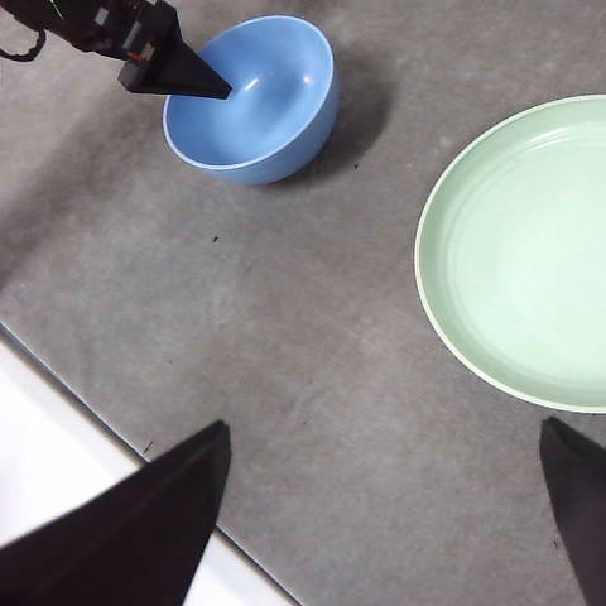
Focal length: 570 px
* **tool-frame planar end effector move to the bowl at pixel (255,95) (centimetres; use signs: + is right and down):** -11, -6
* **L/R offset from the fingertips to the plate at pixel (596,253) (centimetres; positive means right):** +13
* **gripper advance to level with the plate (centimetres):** 23
